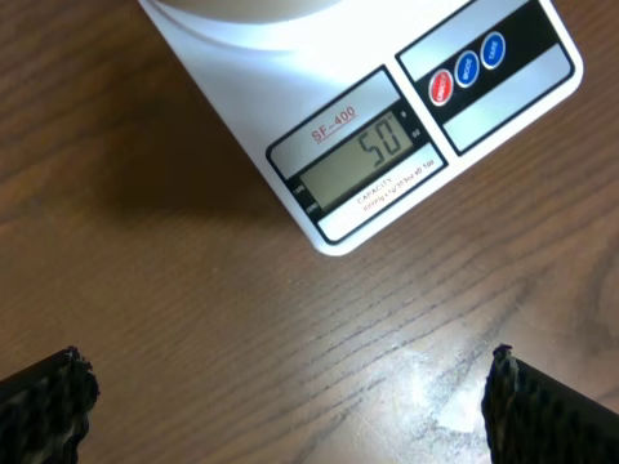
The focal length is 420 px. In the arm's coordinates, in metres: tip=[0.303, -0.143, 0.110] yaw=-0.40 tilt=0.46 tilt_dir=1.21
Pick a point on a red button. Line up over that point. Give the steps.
Red button: pixel (441, 84)
Where the gripper would land: (294, 298)
Error right in the image ≈ 0.067 m
Error up in the image ≈ 0.102 m
Image right, in the arm's axes = (cos(yaw), sin(yaw)) = (cos(-0.40), sin(-0.40)) = (0.921, -0.389)
Image up, in the arm's axes = (-sin(yaw), cos(yaw)) = (0.389, 0.921)
Move = error right * image right + error up * image up = 0.067 * (0.921, -0.389) + 0.102 * (0.389, 0.921) = (0.101, 0.068) m
Target = tip + move = (0.303, -0.143) + (0.101, 0.068) = (0.404, -0.075) m
Distance to move = sqrt(0.101^2 + 0.068^2) = 0.122 m
Already lined up (within 0.02 m)? 0.122 >= 0.02, so no
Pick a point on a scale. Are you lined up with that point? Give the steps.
Scale: pixel (370, 92)
Where the gripper would land: (294, 298)
Error right in the image ≈ 0.034 m
Error up in the image ≈ 0.098 m
Image right, in the arm's axes = (cos(yaw), sin(yaw)) = (cos(-0.40), sin(-0.40)) = (0.921, -0.389)
Image up, in the arm's axes = (-sin(yaw), cos(yaw)) = (0.389, 0.921)
Move = error right * image right + error up * image up = 0.034 * (0.921, -0.389) + 0.098 * (0.389, 0.921) = (0.069, 0.077) m
Target = tip + move = (0.303, -0.143) + (0.069, 0.077) = (0.372, -0.066) m
Distance to move = sqrt(0.069^2 + 0.077^2) = 0.103 m
Lined up (within 0.02 m)? 0.103 >= 0.02, so no
